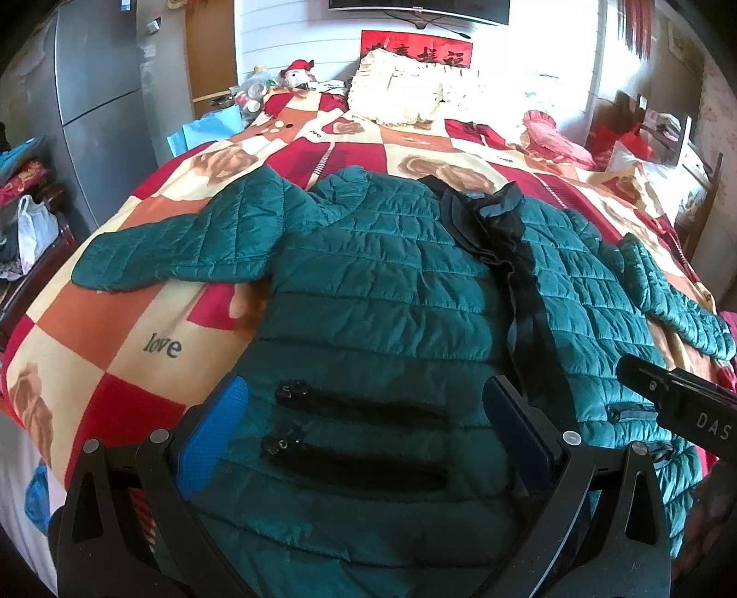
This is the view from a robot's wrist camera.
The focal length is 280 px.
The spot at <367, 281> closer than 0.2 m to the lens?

Nope.

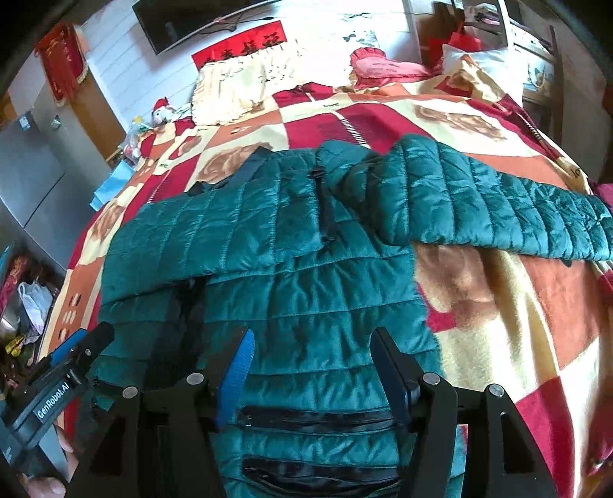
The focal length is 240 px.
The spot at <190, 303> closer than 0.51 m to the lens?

Yep.

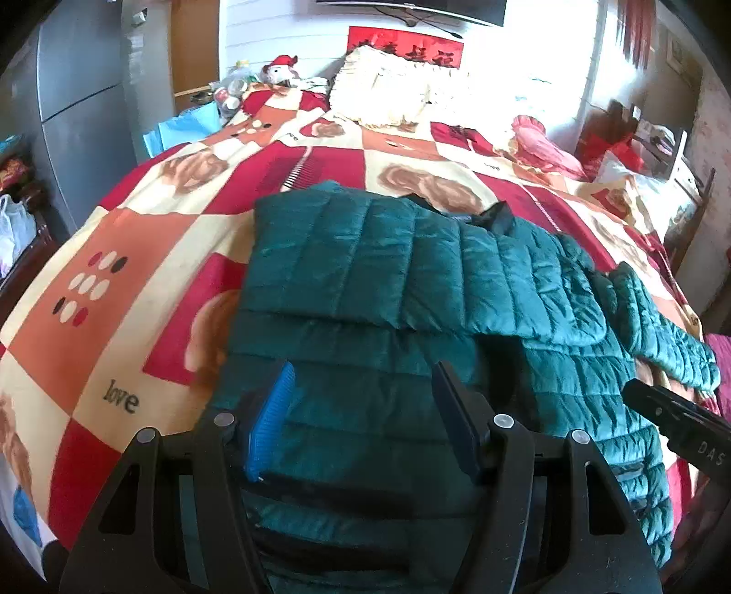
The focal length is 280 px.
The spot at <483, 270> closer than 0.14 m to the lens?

Nope.

